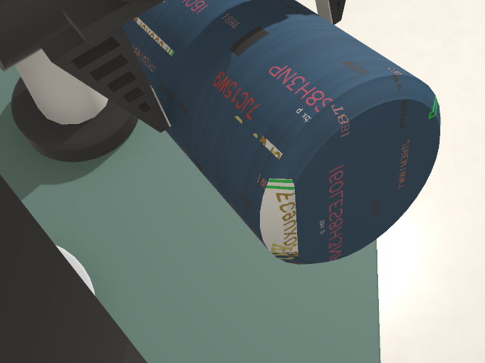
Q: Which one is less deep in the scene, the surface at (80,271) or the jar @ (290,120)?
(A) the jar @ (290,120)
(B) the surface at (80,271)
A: A
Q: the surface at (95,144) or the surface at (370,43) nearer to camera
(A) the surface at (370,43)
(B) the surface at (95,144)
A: B
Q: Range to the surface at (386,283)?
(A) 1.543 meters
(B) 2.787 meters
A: A
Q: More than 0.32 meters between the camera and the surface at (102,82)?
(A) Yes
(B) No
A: B
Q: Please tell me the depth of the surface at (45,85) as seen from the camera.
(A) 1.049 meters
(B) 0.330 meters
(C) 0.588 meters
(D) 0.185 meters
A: C
